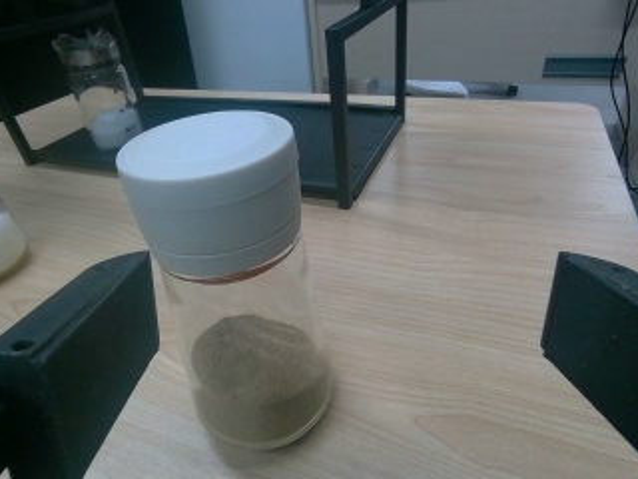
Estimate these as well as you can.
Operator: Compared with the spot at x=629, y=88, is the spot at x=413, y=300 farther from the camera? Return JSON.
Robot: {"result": false}
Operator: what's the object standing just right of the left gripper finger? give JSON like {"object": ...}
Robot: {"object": "clear jar with a pale lid, partly filled with brownish powder"}
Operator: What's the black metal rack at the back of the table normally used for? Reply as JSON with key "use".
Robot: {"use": "holding or organizing items"}
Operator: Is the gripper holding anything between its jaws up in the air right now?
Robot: No, nothing is being held up in the air.
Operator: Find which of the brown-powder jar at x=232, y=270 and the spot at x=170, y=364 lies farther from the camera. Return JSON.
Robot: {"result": "spot at x=170, y=364"}
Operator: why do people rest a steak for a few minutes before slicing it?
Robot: Resting helps the meat hold on to its juices so less runs out when you cut it.
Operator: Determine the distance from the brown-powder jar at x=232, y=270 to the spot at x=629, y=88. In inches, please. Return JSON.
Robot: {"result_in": 63}
